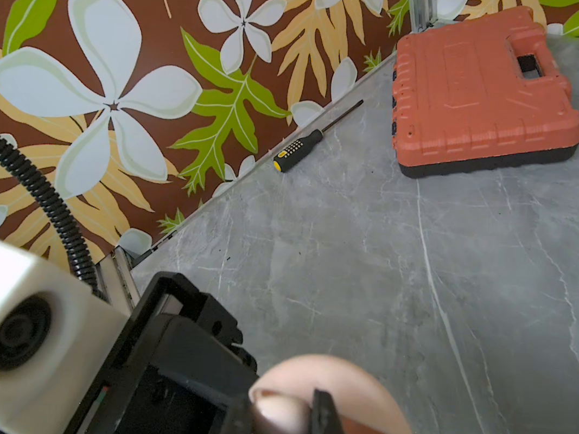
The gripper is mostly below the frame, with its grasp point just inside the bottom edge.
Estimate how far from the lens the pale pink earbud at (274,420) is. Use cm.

about 9.9 cm

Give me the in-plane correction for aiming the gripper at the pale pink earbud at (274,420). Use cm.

0.0 cm right; 0.4 cm down

